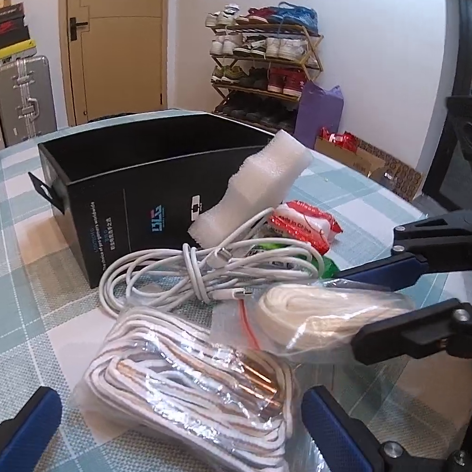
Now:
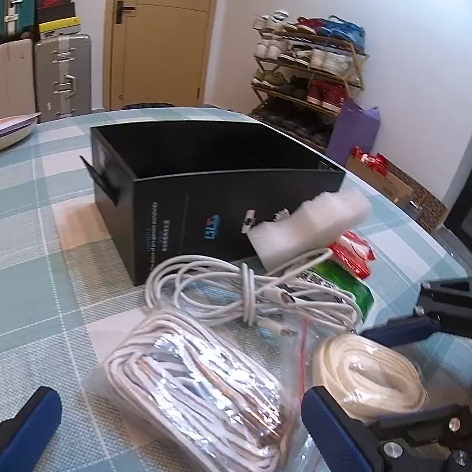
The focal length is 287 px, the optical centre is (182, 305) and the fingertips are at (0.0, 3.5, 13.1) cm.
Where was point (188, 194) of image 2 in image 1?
[124, 189]
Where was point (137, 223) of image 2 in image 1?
[79, 225]
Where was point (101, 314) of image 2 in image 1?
[61, 319]
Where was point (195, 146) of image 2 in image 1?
[134, 143]
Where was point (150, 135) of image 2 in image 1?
[90, 141]
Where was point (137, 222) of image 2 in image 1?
[79, 224]
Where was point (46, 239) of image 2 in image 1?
[9, 257]
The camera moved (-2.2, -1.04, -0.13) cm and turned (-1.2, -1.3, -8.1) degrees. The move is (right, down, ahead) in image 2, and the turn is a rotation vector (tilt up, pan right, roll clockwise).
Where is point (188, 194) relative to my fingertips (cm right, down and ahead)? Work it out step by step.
Same point in image 1: (124, 189)
Lens distortion: too large to triangulate
Depth ≈ 14.6 cm
Right of the camera ≈ 0.3 cm
Down from the camera ≈ -6.0 cm
From the fingertips = (right, down, depth) - fingertips = (0.3, -6.0, 14.6) - (0.0, 3.5, 13.1) = (0.3, -9.5, 1.5) cm
Is that point where the fingertips would close? no
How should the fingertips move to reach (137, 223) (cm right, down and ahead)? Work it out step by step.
Same point in image 1: (79, 225)
Lens distortion: too large to triangulate
Depth ≈ 14.6 cm
Right of the camera ≈ -2.4 cm
Down from the camera ≈ -4.3 cm
From the fingertips = (right, down, depth) - fingertips = (-2.4, -4.3, 14.6) - (0.0, 3.5, 13.1) = (-2.4, -7.8, 1.5) cm
Is that point where the fingertips would close? no
